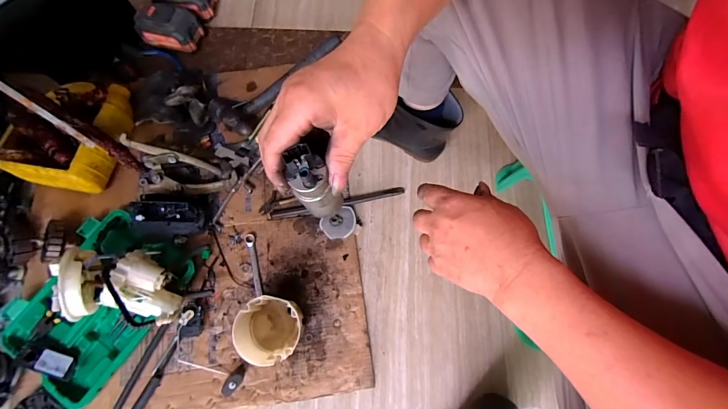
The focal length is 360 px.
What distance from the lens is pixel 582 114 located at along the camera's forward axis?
0.34 metres

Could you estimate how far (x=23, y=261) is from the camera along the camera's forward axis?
68.0 centimetres

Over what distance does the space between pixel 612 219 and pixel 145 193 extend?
76.7 centimetres

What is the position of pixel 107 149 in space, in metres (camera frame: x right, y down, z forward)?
(-0.466, -0.100, 0.650)

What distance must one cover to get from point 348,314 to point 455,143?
0.43 meters

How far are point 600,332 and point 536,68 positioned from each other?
0.25m

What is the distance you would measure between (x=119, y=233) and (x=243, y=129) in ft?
1.01

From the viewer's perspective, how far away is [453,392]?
630mm

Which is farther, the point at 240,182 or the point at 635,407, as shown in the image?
the point at 240,182

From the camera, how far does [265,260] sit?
2.283 feet

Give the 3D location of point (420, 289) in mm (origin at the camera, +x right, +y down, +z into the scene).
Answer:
(108, 162, 683)

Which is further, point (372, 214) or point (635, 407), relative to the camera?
point (372, 214)

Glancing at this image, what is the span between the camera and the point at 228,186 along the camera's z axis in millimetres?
723

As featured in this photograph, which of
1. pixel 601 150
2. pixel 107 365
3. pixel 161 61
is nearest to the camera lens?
pixel 601 150

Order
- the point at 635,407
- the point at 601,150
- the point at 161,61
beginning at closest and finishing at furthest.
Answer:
the point at 635,407, the point at 601,150, the point at 161,61

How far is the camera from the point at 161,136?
0.77 m

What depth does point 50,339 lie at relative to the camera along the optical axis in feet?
2.08

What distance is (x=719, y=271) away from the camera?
0.26 meters

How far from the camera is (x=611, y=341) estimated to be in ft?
0.73

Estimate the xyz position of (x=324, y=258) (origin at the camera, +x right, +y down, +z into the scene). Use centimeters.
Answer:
(-7.7, 10.5, 69.3)

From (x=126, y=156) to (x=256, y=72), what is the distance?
328 mm

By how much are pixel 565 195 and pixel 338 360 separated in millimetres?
476

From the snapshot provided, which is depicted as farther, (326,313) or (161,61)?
(161,61)
